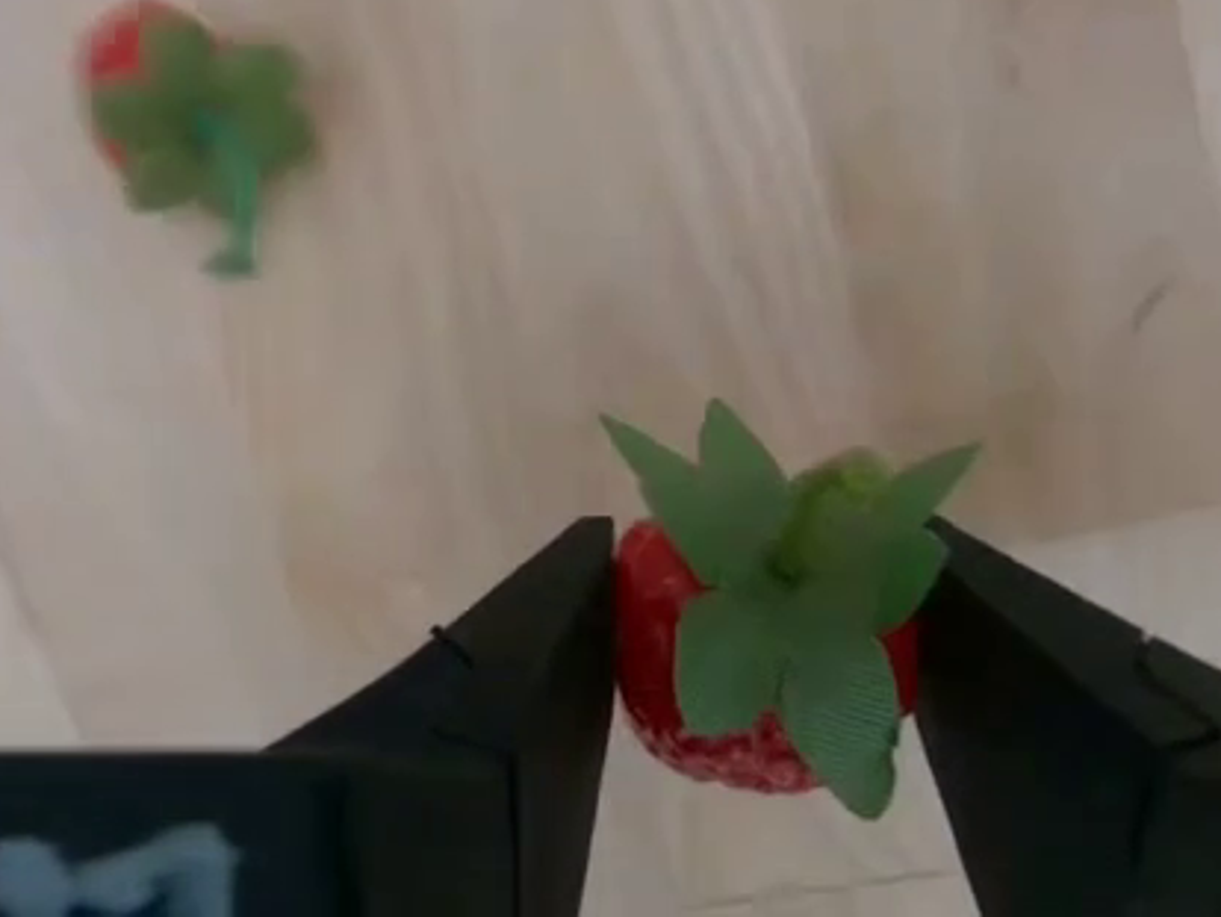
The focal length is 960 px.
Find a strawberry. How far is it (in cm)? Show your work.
Pixel: (771, 567)
Edge pixels: (616, 565), (915, 632)
Apparent size = sqrt((915 - 616)^2 + (632 - 565)^2) = 306 px
Physical size: about 2.9 cm
Depth = focal length * physical size / apparent size = 960 * 2.9 / 306 = 9.1 cm
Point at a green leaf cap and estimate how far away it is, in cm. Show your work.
Pixel: (202, 119)
Edge pixels: (159, 208), (241, 44)
Apparent size = sqrt((241 - 159)^2 + (208 - 44)^2) = 183 px
Physical size: about 2.5 cm
Depth = focal length * physical size / apparent size = 960 * 2.5 / 183 = 13.1 cm
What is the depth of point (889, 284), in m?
0.13
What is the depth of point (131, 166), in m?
0.13
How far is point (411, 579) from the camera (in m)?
0.15
